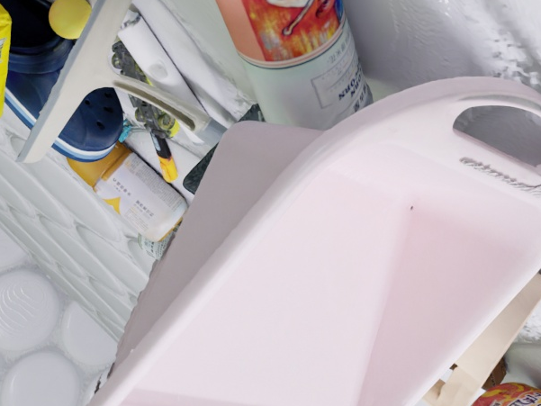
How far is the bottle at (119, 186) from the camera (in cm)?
100.6
